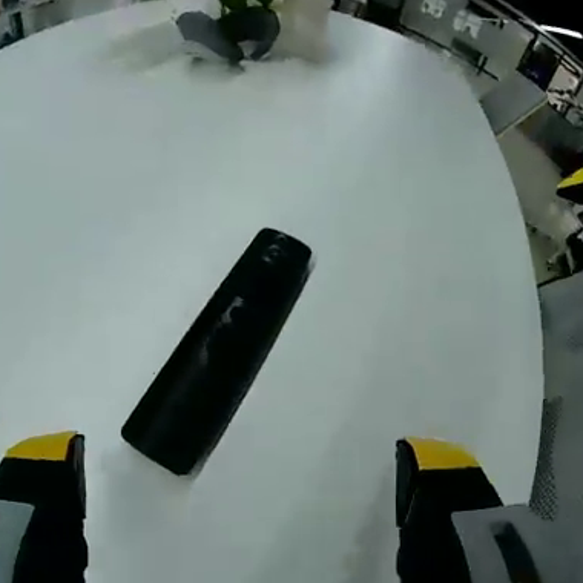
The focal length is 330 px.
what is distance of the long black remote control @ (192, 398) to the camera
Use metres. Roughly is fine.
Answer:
0.15 m.
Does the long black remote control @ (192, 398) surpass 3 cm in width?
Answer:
Yes.
